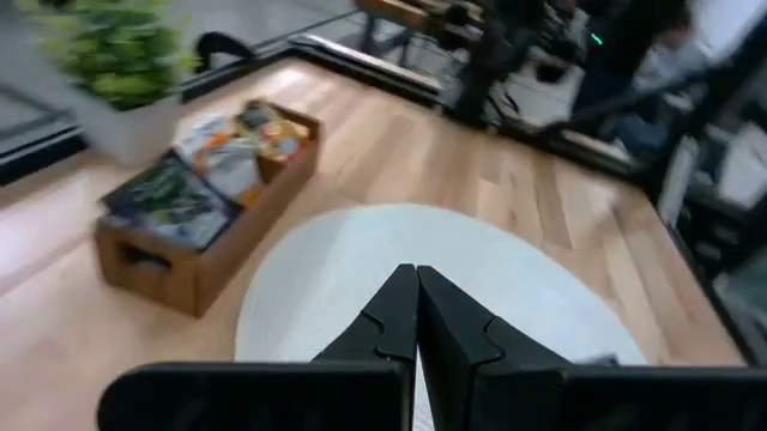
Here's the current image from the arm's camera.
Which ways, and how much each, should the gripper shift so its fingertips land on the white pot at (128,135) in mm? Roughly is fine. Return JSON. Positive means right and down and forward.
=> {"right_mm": -250, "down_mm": -7, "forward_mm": 264}
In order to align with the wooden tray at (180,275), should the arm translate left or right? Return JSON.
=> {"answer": "left"}
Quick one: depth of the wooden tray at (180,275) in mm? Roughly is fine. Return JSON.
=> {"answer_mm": 260}
